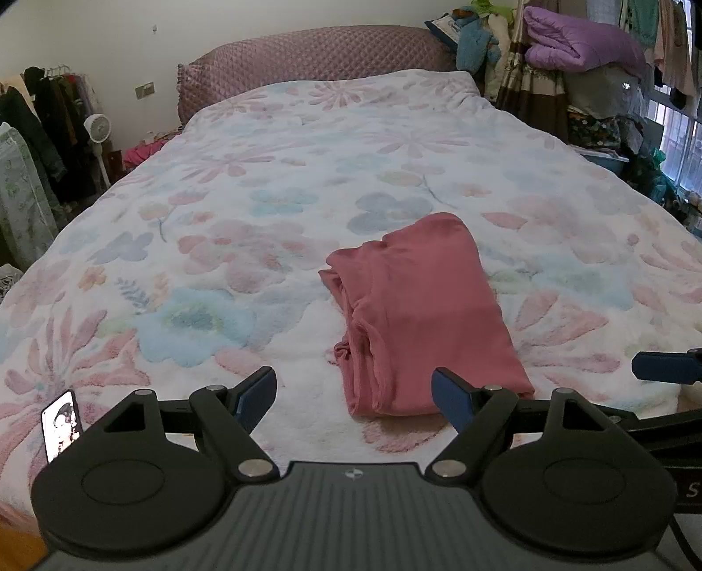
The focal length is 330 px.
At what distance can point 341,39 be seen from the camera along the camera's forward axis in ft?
5.574

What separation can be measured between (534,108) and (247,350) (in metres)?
1.988

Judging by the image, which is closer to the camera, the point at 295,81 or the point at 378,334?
the point at 378,334

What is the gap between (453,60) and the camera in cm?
171.0

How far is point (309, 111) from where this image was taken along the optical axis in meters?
1.493

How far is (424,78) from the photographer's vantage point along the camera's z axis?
1.524 meters

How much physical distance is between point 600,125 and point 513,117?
77.2cm

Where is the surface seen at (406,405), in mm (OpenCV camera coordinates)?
(49, 106, 272)

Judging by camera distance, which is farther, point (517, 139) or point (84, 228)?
point (517, 139)

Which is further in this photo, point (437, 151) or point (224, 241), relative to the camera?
point (437, 151)

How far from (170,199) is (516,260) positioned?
82.7 cm

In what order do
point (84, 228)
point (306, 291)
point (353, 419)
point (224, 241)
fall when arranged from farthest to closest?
1. point (84, 228)
2. point (224, 241)
3. point (306, 291)
4. point (353, 419)

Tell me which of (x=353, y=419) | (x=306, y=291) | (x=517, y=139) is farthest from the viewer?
(x=517, y=139)

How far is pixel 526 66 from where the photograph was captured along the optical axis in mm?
1396

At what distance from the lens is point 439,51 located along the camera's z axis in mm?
1698

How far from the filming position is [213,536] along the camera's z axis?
0.040m

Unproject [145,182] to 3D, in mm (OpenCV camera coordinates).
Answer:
(-727, -370, 957)

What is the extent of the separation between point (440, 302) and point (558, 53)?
1785mm

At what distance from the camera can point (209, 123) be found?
153.1cm

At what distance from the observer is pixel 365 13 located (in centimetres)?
170.5

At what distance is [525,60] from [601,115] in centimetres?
54.3

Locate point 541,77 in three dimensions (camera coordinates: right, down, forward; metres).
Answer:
(1.107, -1.214, 1.380)

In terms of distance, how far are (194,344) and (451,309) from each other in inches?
12.05
